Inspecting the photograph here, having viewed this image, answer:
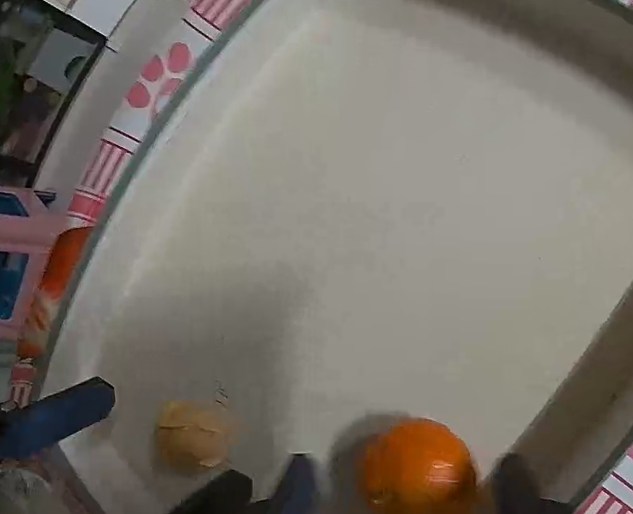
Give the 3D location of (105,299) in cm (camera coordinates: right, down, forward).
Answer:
(-10.8, 1.6, 21.0)

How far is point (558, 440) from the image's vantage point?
0.396ft

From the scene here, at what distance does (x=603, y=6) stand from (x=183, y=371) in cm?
22.3

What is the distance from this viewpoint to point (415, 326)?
0.491 ft

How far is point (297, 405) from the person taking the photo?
163 millimetres

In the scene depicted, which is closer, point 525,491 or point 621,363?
point 525,491

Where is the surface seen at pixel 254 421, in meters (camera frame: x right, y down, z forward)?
(-0.026, 0.065, 0.170)

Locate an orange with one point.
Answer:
[416,489]

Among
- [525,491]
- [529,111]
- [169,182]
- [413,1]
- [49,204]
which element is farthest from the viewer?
[49,204]

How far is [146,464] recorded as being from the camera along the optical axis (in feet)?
0.638

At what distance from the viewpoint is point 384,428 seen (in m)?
0.147

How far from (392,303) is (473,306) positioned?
0.029m

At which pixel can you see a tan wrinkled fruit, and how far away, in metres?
(189, 436), 0.159 metres

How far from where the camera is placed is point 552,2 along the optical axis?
13.3cm

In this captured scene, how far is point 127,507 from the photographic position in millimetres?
179

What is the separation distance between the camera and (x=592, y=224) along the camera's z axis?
0.131 metres

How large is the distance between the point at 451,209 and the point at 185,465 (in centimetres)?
13.8

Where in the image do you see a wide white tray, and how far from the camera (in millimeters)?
(401, 159), 165 millimeters

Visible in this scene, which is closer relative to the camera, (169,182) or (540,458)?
(540,458)

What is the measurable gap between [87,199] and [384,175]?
0.147 metres
